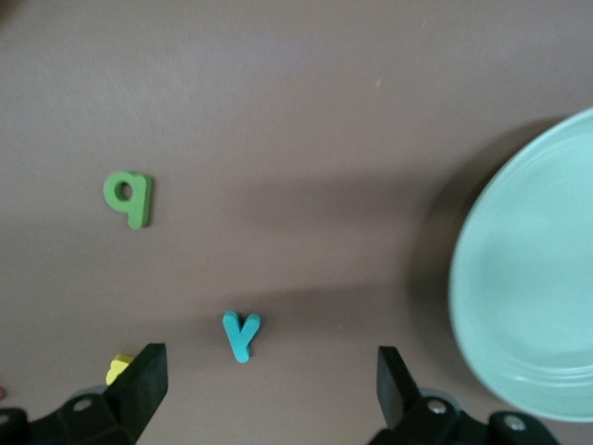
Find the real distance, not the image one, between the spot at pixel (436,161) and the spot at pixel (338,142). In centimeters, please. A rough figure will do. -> 6 centimetres.
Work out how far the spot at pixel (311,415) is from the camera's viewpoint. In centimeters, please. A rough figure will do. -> 26 centimetres.
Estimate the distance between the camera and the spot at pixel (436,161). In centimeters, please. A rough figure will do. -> 22 centimetres.
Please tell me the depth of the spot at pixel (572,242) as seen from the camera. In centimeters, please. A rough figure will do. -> 22 centimetres.
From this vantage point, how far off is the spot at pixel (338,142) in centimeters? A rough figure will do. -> 21 centimetres.
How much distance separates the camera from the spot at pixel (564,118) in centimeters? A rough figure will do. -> 21 centimetres.
